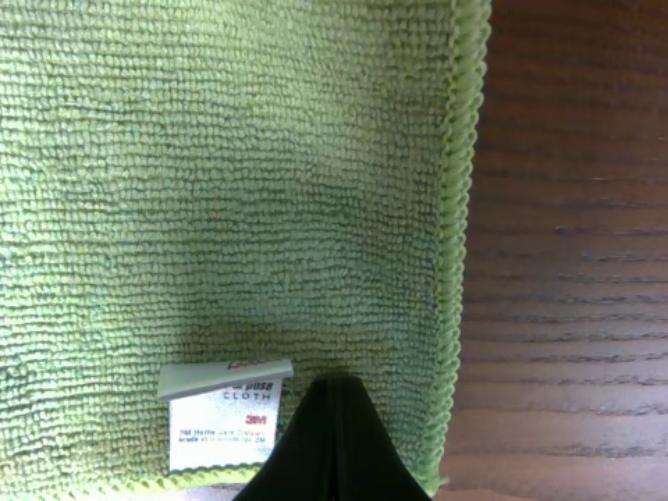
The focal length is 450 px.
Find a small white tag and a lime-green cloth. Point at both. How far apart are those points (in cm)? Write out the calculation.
Small white tag: at (221, 419), depth ≈ 8.9 cm
Lime-green cloth: at (178, 162), depth ≈ 7.8 cm
Difference across the image ≈ 4.9 cm
Depth difference = 8.9 - 7.8 = 1.1 cm
Total distance = √(difference across the image² + depth difference²) = √(4.9² + 1.1²) = 5.0 cm
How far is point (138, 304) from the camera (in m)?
0.08
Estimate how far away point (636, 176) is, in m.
0.10
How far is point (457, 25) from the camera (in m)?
0.08
